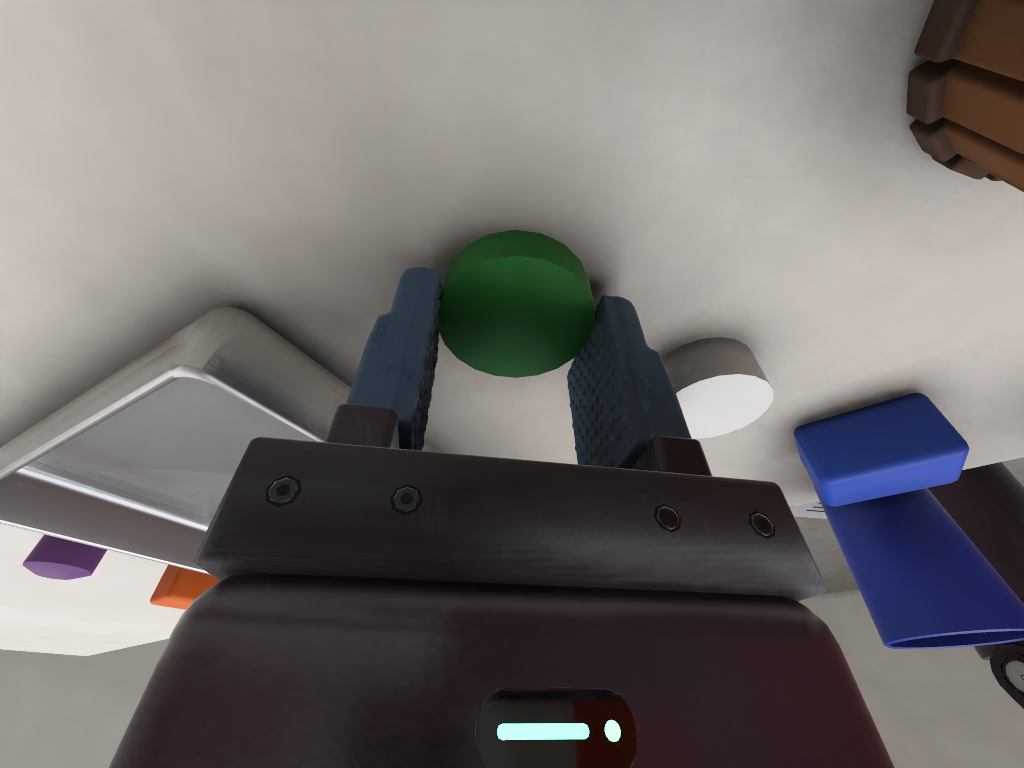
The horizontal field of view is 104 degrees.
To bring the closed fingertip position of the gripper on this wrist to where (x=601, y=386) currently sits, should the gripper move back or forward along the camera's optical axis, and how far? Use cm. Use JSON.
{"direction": "back", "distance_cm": 2.1}

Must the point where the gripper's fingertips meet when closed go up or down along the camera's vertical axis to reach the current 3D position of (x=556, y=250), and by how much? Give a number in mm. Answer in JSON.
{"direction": "up", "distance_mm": 19}

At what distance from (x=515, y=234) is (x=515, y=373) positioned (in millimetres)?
47

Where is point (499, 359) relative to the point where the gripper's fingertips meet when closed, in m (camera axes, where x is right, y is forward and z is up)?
(-0.004, 0.003, -0.010)

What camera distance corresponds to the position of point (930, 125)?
8.9 centimetres

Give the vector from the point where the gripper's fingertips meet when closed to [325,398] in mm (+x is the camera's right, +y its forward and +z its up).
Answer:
(-70, 19, -23)

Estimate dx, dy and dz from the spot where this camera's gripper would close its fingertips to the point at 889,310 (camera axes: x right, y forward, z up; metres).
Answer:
(0.129, 0.006, 0.007)

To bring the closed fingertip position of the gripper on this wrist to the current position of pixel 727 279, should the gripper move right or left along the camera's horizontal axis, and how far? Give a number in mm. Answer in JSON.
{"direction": "right", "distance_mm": 68}

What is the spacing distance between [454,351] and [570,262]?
0.046 meters

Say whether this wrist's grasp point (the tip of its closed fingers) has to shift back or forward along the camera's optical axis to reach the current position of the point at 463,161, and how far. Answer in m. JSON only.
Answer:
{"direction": "back", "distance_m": 0.031}

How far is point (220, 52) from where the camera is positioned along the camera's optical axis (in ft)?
0.271

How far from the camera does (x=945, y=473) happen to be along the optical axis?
0.535ft

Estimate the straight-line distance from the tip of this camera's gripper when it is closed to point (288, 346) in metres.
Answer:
0.081

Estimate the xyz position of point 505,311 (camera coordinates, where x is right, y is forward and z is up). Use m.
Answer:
(-0.002, 0.117, 0.021)

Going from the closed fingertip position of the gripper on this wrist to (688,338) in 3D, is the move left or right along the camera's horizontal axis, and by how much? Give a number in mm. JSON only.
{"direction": "right", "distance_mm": 64}

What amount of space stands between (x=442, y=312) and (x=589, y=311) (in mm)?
43

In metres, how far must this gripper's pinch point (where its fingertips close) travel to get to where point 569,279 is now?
0.029

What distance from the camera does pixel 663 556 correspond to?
6.3 cm

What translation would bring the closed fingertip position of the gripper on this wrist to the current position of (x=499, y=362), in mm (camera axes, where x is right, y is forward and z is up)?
(-4, 4, -11)

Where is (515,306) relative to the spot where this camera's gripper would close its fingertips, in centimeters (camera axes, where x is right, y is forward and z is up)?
(0.1, -1.4, 0.5)
